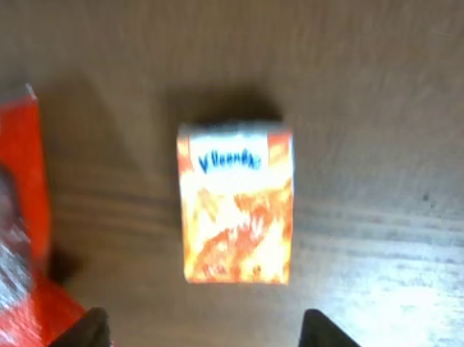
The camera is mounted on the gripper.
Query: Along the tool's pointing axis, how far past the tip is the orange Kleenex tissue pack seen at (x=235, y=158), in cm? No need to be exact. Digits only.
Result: 10
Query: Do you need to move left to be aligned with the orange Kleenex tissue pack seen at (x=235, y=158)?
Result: No.
